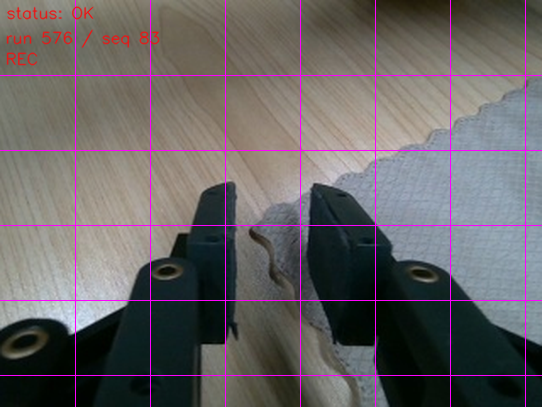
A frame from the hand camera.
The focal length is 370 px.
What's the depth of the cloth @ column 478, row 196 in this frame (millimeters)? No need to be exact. 128 millimetres
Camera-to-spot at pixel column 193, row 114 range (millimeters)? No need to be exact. 135 millimetres
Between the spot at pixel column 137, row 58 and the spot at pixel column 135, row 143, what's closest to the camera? the spot at pixel column 135, row 143
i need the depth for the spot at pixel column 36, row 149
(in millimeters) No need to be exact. 122 millimetres
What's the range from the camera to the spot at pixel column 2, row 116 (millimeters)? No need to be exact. 128 millimetres
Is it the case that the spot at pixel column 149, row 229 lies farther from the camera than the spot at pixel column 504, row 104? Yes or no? no
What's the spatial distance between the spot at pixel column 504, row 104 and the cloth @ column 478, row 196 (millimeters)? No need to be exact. 47 millimetres
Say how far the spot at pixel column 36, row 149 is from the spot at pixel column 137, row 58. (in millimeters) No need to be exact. 55 millimetres
